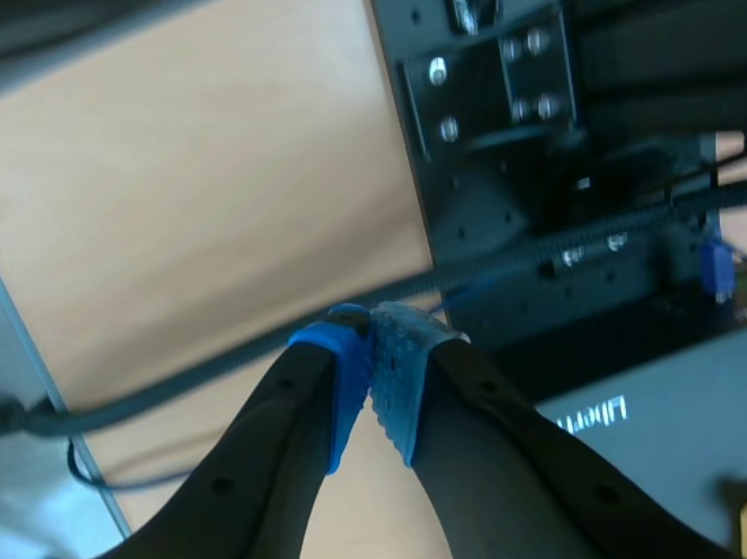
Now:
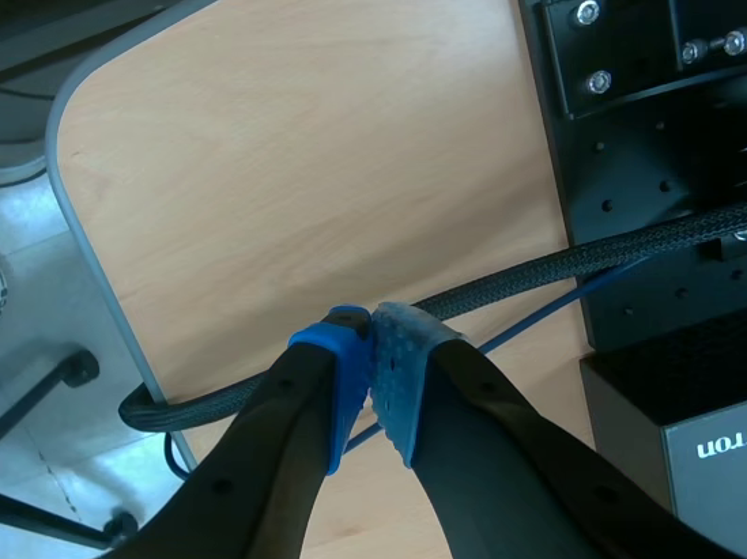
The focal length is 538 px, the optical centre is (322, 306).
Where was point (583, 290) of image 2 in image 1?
[447, 304]
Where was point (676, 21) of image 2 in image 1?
[509, 83]
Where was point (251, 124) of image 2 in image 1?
[149, 152]
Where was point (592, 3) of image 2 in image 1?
[441, 68]
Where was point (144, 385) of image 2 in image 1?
[46, 394]
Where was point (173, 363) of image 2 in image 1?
[74, 373]
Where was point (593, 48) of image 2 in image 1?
[445, 101]
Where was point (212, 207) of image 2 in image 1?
[113, 227]
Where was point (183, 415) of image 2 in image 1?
[84, 423]
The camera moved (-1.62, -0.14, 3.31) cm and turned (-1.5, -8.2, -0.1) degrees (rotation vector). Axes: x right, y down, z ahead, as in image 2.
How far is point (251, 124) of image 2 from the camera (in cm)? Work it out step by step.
Same point in image 1: (149, 152)
Lens distortion: small
Without the rotation = (149, 152) rotated by (1.5, 8.2, 0.1) degrees = (230, 142)
Shift in x = 230 − 251 = -21 px
Pixels from centre = 230 − 322 = -92 px
Depth = (focal length × move right − pixels from centre × move ahead) / shift = (538 × (-1.62) − (-92) × 3.31) / (-21) = (-871.56 − (-304.52)) / (-21) = -567.04 / (-21) = 27.0 cm
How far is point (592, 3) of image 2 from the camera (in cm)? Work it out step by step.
Same point in image 1: (441, 68)
Lens distortion: small
Without the rotation = (441, 68) rotated by (1.5, 8.2, 0.1) degrees = (528, 40)
Shift in x = 528 − 592 = -64 px
Pixels from centre = 528 − 322 = 206 px
Depth = (focal length × move right − pixels from centre × move ahead) / shift = (538 × (-1.62) − 206 × 3.31) / (-64) = (-871.56 − 681.86) / (-64) = -1553.42 / (-64) = 24.3 cm
